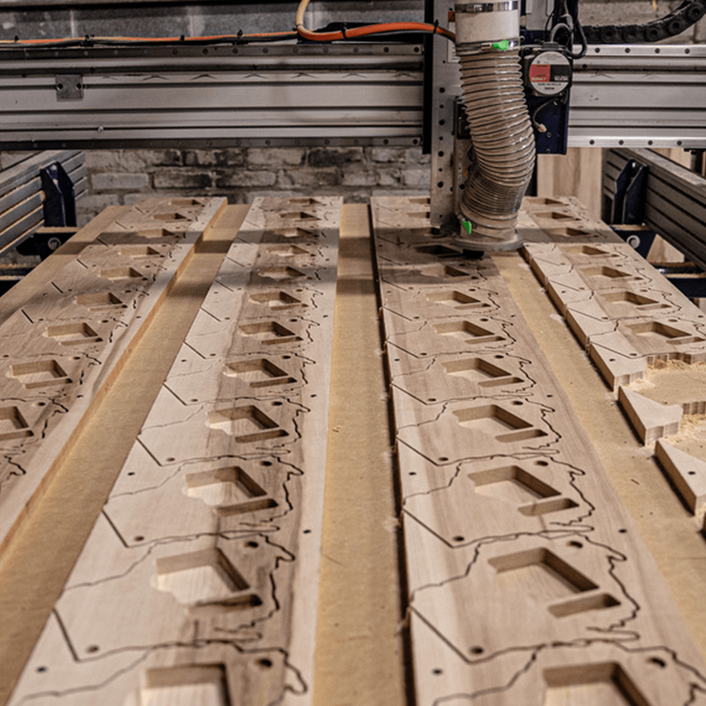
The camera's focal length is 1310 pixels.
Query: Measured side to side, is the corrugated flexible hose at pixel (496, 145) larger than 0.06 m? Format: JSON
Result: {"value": true}
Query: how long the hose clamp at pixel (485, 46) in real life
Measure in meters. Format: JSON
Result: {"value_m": 0.11}
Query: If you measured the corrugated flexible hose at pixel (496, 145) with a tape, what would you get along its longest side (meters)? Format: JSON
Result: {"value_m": 0.34}
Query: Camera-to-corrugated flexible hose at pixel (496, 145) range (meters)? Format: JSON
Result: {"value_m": 2.28}
